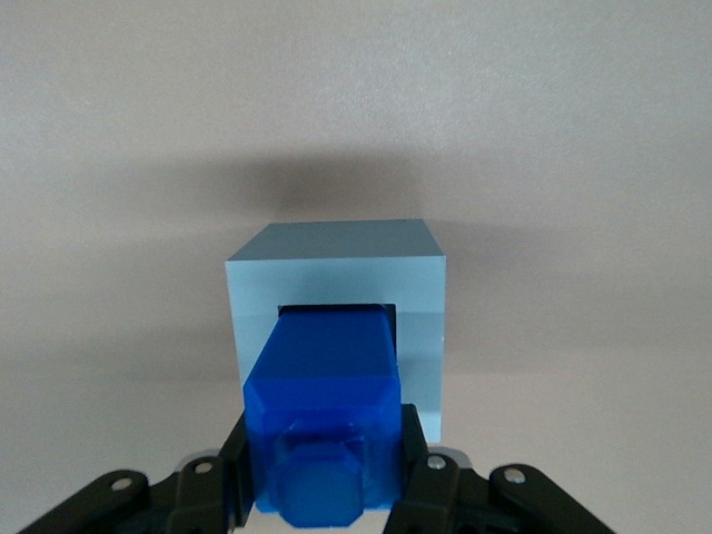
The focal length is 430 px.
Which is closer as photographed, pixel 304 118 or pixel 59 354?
pixel 304 118

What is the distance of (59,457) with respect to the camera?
0.298m

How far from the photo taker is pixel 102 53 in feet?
0.735

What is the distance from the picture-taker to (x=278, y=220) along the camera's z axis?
24.7 cm

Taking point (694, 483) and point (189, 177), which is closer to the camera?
point (189, 177)

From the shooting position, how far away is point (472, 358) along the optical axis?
0.269m

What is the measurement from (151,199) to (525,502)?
23.7 cm

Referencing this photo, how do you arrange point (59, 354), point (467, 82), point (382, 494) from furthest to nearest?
point (59, 354)
point (467, 82)
point (382, 494)

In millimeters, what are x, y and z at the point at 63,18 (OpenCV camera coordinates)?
(-153, -129, 220)

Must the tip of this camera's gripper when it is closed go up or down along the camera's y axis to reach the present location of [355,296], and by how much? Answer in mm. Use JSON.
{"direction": "up", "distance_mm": 42}

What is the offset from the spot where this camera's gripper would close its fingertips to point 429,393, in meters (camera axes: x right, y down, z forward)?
(0.040, 0.002, 0.035)

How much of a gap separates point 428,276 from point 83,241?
210 millimetres

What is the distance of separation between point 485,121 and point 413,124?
0.128 ft

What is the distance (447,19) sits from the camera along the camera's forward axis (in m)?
0.216

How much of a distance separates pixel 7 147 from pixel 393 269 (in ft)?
0.763

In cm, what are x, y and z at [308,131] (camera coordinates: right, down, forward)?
(-2.8, -7.4, 23.3)

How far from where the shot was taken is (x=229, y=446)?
0.395 feet

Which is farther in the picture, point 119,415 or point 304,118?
point 119,415

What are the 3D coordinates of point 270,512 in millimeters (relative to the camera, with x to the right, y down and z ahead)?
(-26, 71, 124)

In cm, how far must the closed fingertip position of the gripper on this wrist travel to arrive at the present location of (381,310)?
4.7

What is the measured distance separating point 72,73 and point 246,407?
0.214 m

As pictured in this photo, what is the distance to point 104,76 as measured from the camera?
227mm

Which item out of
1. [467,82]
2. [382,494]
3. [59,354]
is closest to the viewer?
[382,494]

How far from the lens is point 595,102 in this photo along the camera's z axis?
22.6 cm

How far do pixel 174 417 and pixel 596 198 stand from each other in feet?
0.977

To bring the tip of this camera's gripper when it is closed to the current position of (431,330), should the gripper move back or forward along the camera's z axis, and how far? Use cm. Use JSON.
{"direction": "forward", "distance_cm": 2.6}

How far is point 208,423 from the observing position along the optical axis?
0.942ft
